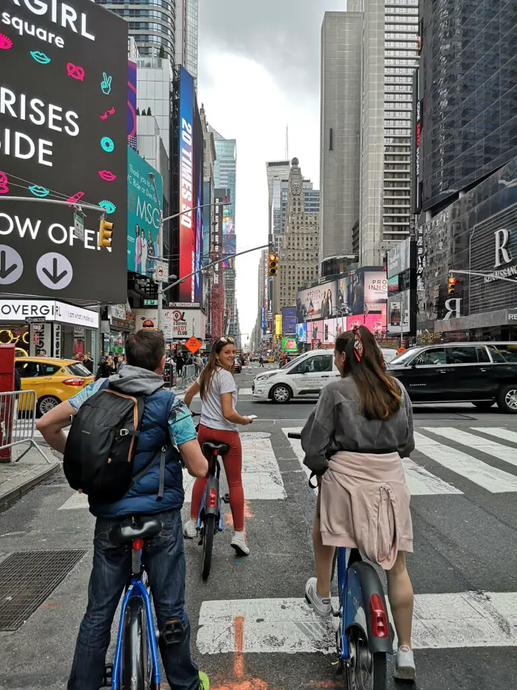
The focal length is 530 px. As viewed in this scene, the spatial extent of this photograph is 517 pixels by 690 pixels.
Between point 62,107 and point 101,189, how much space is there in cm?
484

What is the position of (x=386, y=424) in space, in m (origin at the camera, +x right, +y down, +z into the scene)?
(0.67, 0.42, 2.77)

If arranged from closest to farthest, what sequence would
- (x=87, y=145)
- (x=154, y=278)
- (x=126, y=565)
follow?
(x=126, y=565), (x=154, y=278), (x=87, y=145)

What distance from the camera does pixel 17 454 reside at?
9133mm

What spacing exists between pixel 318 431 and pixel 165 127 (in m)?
72.4

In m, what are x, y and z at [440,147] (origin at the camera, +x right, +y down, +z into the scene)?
(25.65, -27.83, 74.75)

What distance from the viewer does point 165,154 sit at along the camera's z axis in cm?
6147

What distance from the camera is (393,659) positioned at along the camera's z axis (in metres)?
3.09

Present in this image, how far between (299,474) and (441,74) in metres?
81.9

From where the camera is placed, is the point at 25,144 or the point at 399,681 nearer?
the point at 399,681

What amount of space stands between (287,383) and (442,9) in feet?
256

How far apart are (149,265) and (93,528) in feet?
149

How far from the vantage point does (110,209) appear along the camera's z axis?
3291 cm

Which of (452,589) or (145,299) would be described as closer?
(452,589)

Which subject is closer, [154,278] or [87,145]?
[154,278]

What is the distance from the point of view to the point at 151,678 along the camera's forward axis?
2289mm

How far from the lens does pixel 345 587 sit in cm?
281

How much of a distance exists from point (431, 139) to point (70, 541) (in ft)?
275

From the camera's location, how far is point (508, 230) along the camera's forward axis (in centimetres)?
5225

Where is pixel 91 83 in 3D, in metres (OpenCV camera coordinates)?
(-9.89, -15.49, 31.52)

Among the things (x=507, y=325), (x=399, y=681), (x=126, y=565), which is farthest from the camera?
(x=507, y=325)

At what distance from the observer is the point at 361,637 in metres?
2.47

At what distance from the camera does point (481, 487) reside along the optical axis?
6750mm
